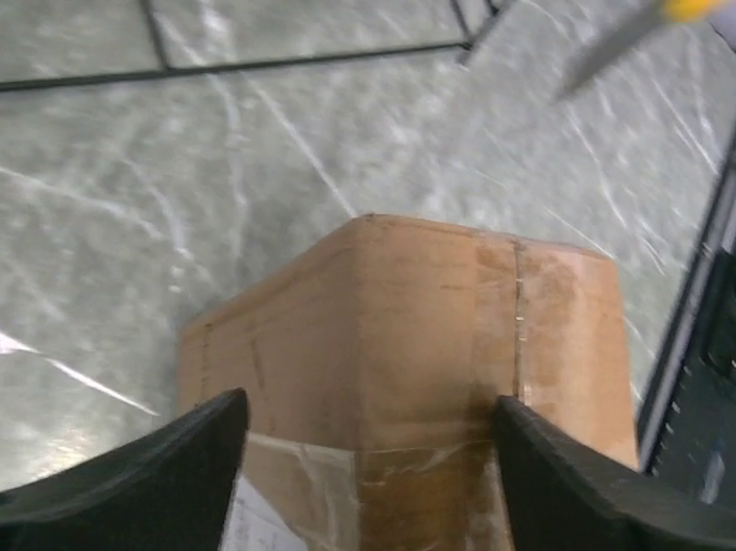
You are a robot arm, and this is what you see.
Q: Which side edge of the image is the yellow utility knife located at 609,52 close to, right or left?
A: Right.
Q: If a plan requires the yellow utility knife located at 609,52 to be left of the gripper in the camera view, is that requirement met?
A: No.
